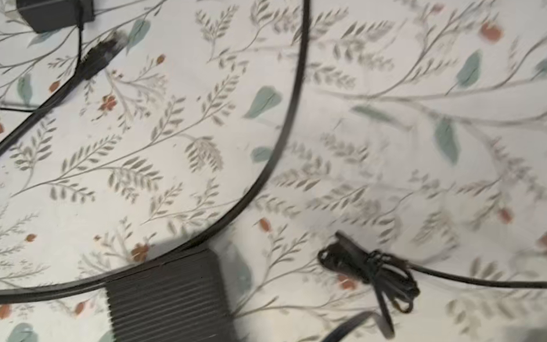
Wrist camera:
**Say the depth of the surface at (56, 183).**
Approx. 283 millimeters

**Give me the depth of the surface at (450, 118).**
Approx. 279 millimeters

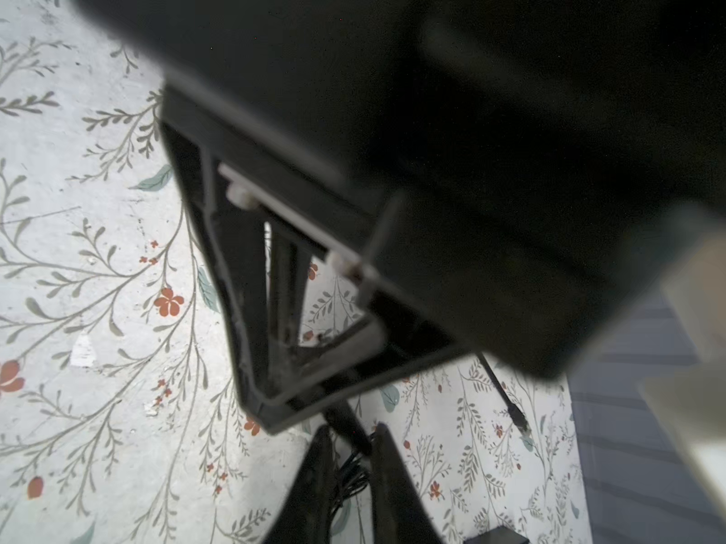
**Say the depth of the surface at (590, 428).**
Approx. 482 millimeters

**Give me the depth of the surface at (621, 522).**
Approx. 444 millimeters

